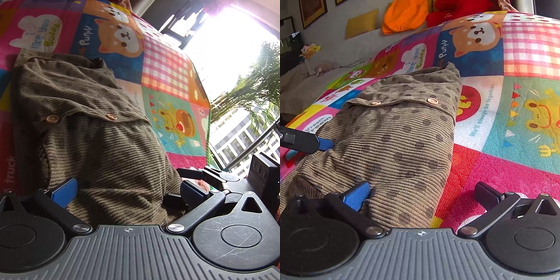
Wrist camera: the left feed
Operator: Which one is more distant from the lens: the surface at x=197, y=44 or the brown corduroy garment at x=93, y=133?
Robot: the surface at x=197, y=44
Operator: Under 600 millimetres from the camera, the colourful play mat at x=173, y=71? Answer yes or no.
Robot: yes
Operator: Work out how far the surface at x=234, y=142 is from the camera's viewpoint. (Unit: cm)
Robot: 216.2 centimetres
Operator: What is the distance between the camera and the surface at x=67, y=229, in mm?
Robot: 59 millimetres
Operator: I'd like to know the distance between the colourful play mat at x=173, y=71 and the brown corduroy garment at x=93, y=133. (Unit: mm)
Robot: 403 millimetres
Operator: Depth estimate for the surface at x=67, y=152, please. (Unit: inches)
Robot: 5.7 inches
